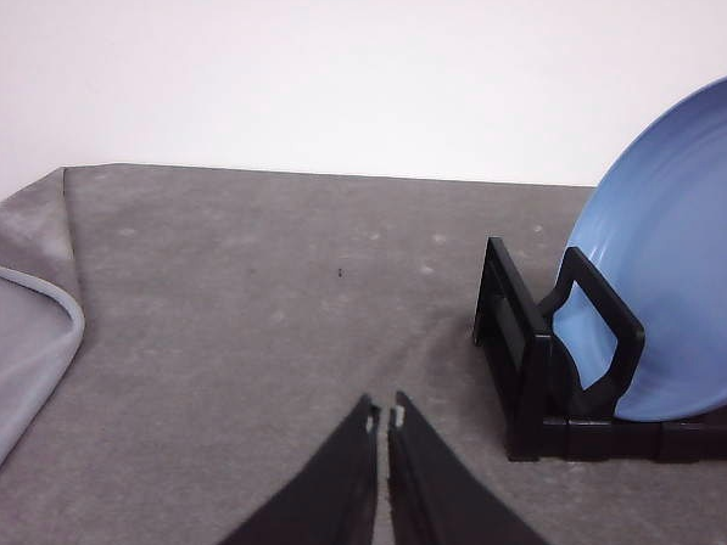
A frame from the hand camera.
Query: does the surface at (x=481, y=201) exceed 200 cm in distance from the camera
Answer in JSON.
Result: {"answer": false}
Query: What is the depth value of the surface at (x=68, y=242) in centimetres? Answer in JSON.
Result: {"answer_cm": 53.0}
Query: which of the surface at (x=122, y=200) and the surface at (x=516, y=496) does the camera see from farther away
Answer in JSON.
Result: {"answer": "surface at (x=122, y=200)"}
